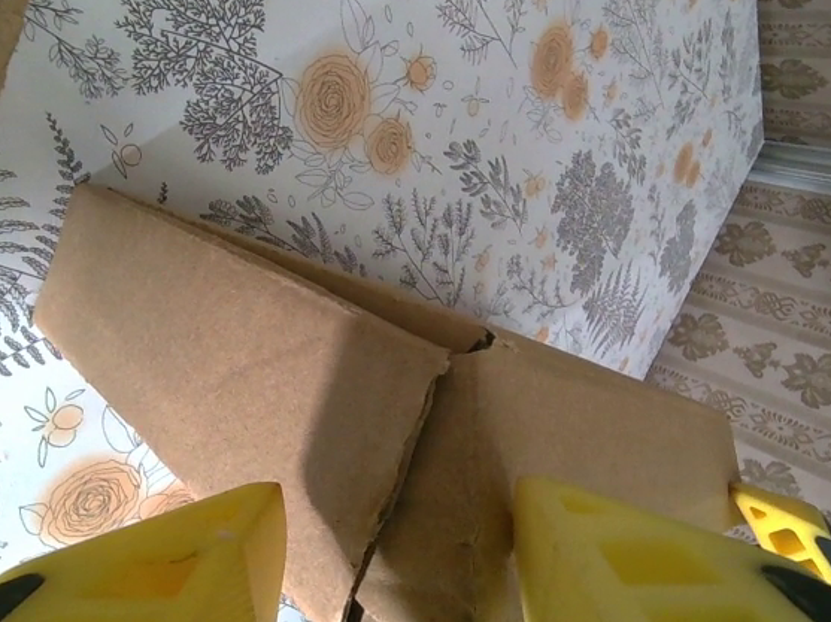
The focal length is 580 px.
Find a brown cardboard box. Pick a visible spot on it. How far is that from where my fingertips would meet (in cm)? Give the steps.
Where the fingertips would meet: pixel (398, 507), depth: about 9.4 cm
Brown cardboard box: pixel (260, 364), depth: about 11.6 cm
Ahead = object depth - fingertip depth = 11.6 - 9.4 = 2.2 cm
Right of the fingertips: about -2.7 cm
Down from the fingertips: about -2.0 cm
Straight-line distance = sqrt(ahead^2 + right^2 + down^2) = sqrt(2.2^2 + (-2.7)^2 + (-2.0)^2) = 4.0 cm
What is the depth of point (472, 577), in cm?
8.5
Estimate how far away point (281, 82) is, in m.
0.231
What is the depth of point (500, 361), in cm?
9.8
